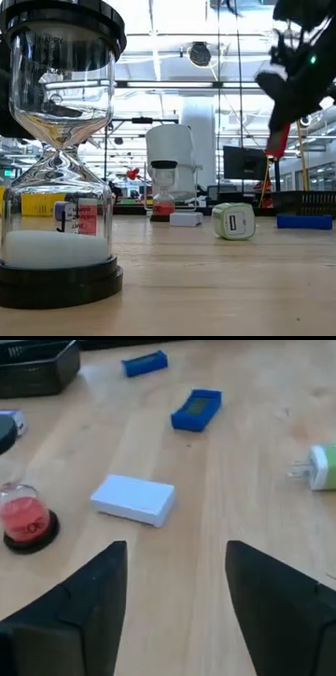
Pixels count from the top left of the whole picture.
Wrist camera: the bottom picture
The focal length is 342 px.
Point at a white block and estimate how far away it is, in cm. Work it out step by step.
Location: (132, 500)
Endpoints: (96, 488), (170, 507)
Apparent size = sqrt((170 - 96)^2 + (507 - 488)^2) = 76 px
Real size ≈ 6.4 cm
Distance = focal length * real size / apparent size = 342 * 6.4 / 76 = 28.8 cm
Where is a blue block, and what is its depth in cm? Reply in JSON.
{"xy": [196, 409], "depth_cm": 36.0}
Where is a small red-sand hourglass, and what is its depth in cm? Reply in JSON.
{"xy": [20, 505], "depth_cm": 25.1}
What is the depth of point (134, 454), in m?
0.340
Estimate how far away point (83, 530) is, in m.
0.273
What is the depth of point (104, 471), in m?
0.328
